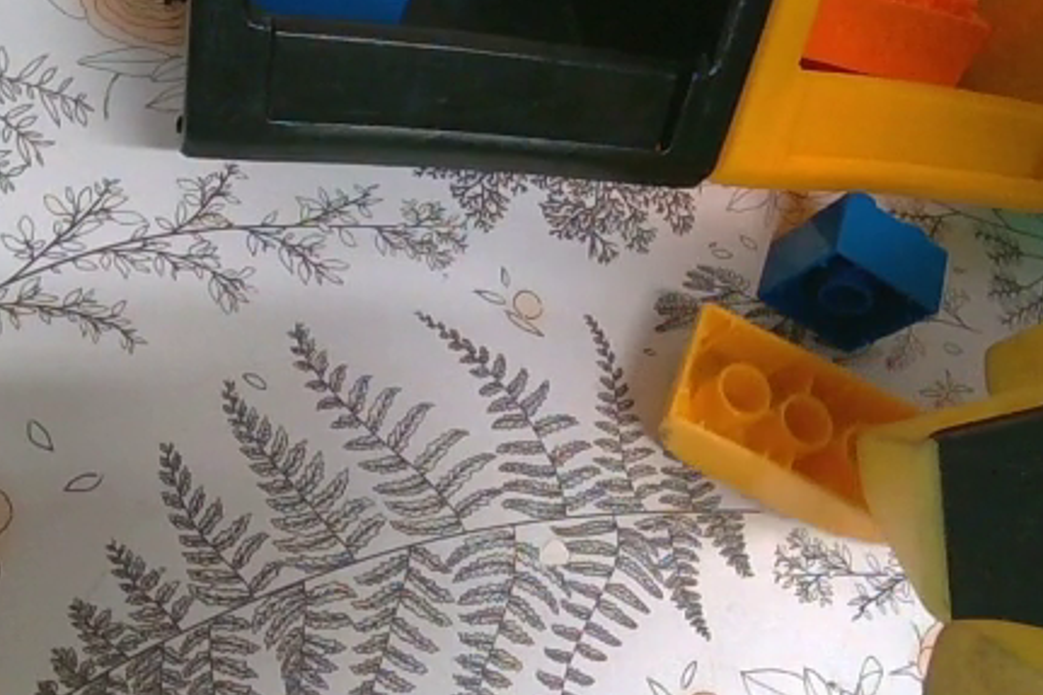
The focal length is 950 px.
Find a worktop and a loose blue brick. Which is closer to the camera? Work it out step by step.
Worktop: at (20, 349), depth ≈ 18.3 cm
Loose blue brick: at (850, 270), depth ≈ 23.0 cm
Depths: 18.3 < 23.0
Closer: worktop
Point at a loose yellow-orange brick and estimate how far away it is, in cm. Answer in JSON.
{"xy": [782, 417], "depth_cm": 21.3}
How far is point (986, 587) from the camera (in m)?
0.156
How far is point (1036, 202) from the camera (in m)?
0.256
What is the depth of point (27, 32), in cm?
20.6
